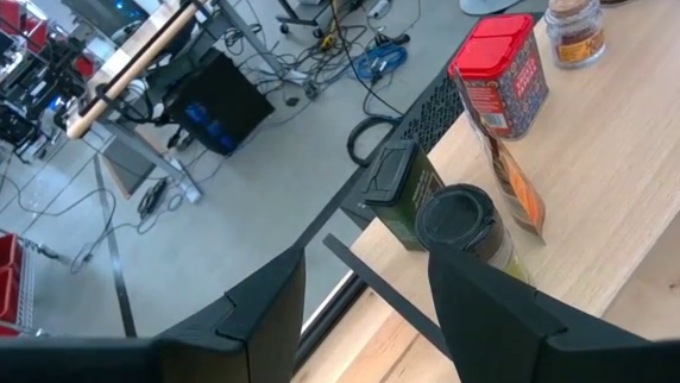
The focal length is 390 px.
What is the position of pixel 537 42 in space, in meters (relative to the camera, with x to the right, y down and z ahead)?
(0.200, -0.151, 0.392)

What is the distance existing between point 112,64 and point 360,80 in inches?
54.96

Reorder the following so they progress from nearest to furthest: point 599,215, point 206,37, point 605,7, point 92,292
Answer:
1. point 599,215
2. point 605,7
3. point 206,37
4. point 92,292

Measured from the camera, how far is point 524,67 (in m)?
0.309

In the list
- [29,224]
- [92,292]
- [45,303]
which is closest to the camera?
[92,292]

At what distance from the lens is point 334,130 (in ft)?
6.699

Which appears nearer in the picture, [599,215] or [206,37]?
[599,215]

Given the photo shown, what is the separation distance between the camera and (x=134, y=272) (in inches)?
93.67

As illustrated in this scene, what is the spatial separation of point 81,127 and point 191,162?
0.913 metres

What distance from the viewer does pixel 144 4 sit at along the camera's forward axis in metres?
3.315

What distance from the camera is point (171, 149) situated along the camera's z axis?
3119 mm

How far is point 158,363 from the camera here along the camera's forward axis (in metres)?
0.035

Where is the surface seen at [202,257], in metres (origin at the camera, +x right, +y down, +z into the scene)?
(-0.745, 0.358, 2.068)

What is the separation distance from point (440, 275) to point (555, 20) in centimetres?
32.4

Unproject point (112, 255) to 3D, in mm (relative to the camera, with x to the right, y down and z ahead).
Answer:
(-1616, 451, 2682)

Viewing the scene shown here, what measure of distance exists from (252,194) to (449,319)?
2111 mm

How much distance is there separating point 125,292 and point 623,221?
2.615 metres

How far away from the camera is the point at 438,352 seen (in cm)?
42.0

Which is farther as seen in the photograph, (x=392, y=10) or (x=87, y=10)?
(x=87, y=10)

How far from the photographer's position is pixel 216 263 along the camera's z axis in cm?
197.4

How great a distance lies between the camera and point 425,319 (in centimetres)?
25.7

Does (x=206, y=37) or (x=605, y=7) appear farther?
(x=206, y=37)

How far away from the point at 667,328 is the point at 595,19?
0.269 m
